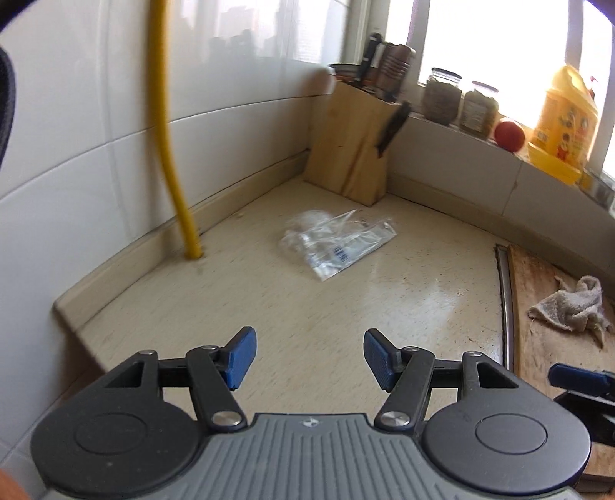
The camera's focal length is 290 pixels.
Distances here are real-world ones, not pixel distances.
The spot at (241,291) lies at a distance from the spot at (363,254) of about 0.17 meters.
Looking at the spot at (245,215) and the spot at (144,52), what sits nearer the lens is the spot at (144,52).
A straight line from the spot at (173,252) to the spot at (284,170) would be 0.29 meters long.
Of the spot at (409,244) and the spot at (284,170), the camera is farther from the spot at (284,170).
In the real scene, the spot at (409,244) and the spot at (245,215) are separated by 0.27 meters, point to point.
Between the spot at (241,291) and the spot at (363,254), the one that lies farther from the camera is the spot at (363,254).
